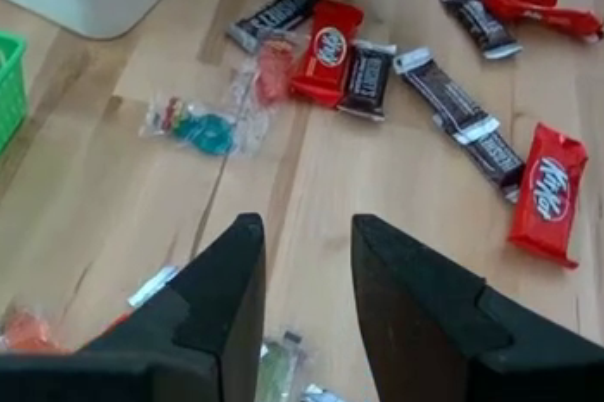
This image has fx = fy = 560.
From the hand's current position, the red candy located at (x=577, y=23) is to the right.
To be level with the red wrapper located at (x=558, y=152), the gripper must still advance 22.1 centimeters.
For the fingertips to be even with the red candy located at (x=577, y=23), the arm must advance 31.6 centimeters.
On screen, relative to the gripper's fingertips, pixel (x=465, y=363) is lower.
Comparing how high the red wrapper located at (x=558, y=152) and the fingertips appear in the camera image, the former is higher.
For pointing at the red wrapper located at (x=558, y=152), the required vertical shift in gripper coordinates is down.
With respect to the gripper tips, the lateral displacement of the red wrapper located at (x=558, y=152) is 17.2 centimeters right.
